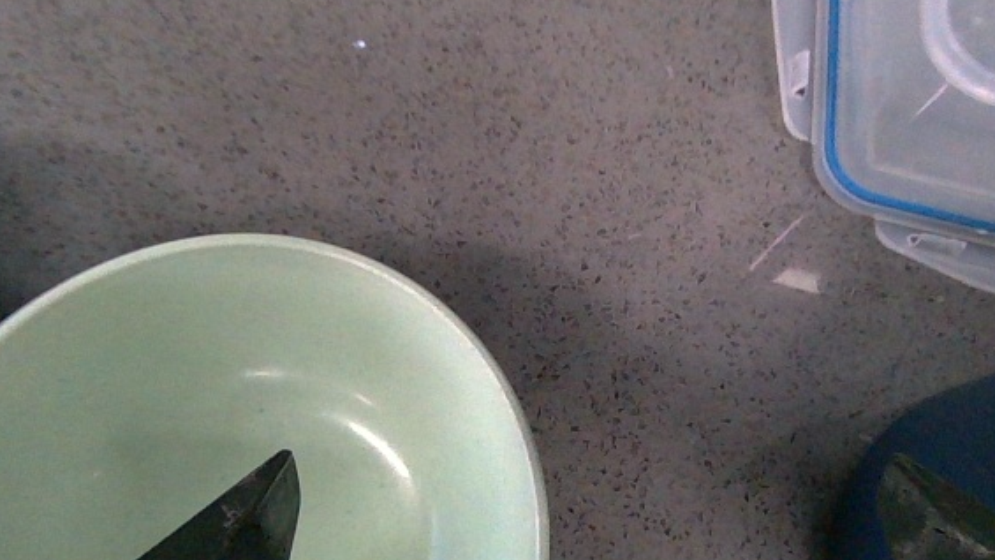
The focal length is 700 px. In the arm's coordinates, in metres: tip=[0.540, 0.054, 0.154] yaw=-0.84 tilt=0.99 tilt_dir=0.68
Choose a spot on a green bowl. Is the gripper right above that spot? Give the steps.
Green bowl: pixel (141, 384)
Going straight down, the gripper lands at: (533, 528)
Error right in the picture: about -0.095 m
Error up in the picture: about 0.035 m
Picture right, in the arm's axes = (cos(yaw), sin(yaw)) = (cos(-0.84), sin(-0.84)) = (0.667, -0.745)
Picture up, in the arm's axes = (-sin(yaw), cos(yaw)) = (0.745, 0.667)
Move = error right * picture right + error up * picture up = -0.095 * (0.667, -0.745) + 0.035 * (0.745, 0.667) = (-0.037, 0.094) m
Goal = tip + move = (0.540, 0.054) + (-0.037, 0.094) = (0.503, 0.148) m
Length of the move = sqrt((-0.037)^2 + 0.094^2) = 0.101 m
Lined up (within 0.02 m)? 0.101 >= 0.02, so no
